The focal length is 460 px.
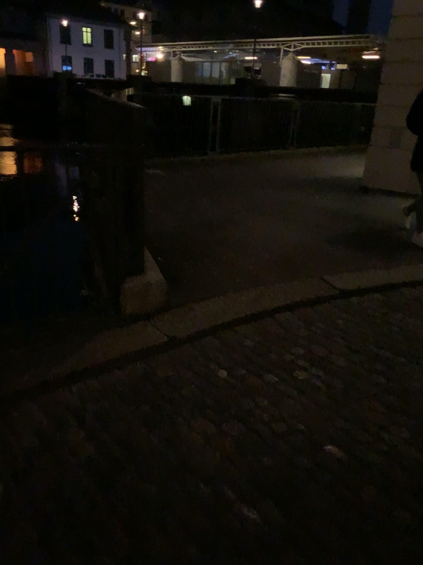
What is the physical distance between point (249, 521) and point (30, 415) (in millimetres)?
1080

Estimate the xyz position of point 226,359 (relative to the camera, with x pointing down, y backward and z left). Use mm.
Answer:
(457, -2549, -89)

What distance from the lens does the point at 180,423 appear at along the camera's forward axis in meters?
2.03

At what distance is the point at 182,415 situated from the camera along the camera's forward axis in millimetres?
2088

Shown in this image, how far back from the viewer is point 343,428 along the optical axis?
6.57 feet

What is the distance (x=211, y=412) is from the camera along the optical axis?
211 centimetres

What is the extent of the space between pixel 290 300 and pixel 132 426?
63.0 inches

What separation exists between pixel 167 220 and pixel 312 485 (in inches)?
133

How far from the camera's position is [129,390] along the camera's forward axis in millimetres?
2256

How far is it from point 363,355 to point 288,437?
0.85m

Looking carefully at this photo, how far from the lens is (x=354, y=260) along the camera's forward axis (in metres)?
3.96

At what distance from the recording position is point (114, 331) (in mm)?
2709

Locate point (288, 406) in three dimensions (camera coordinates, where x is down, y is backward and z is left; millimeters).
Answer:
(602, -2158, -362)

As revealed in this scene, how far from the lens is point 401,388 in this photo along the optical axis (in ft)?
7.48

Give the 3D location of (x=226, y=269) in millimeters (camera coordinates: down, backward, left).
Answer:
(-55, -3637, -128)

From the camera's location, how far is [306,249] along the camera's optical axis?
417cm

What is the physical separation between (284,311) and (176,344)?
2.72 feet
